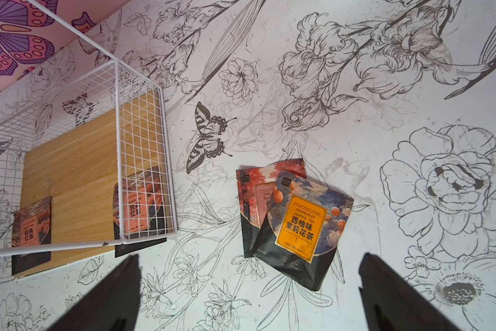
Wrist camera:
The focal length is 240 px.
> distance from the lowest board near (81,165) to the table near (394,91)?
About 43.5 cm apart.
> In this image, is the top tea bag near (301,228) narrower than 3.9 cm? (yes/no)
no
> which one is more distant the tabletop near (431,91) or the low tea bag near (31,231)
Farther: the low tea bag
